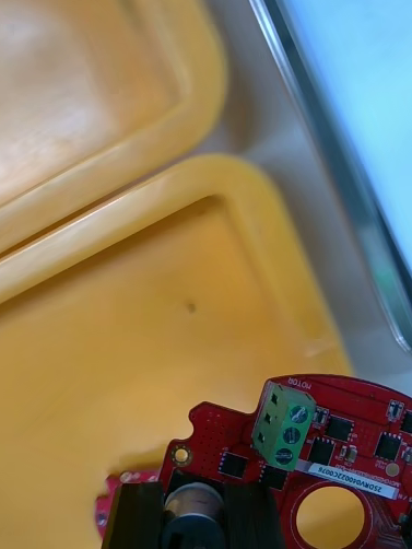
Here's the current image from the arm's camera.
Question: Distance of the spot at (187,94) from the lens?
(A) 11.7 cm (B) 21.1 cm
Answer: B

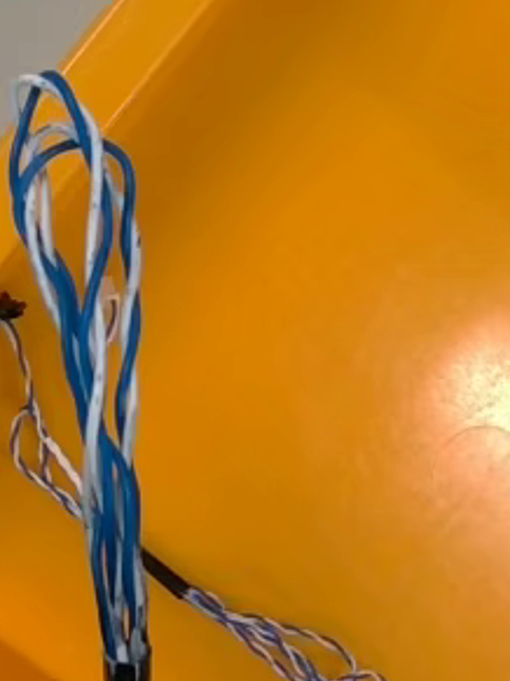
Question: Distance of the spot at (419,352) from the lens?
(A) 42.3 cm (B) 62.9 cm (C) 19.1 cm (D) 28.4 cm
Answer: D

